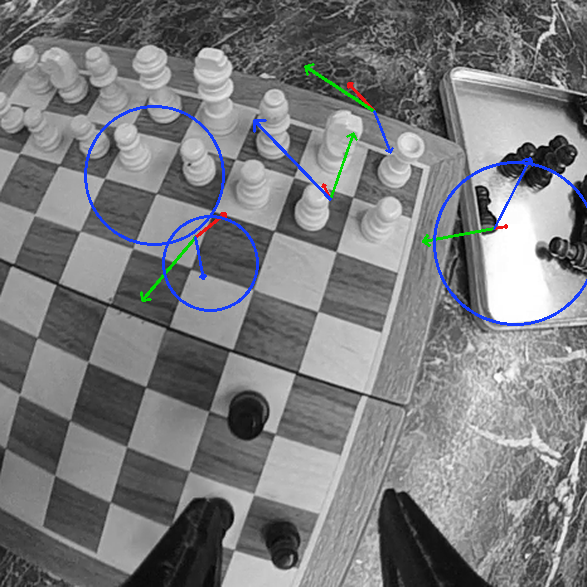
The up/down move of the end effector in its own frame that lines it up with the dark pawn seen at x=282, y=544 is 7 centimeters down.
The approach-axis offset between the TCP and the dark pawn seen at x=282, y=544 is 4 centimeters.
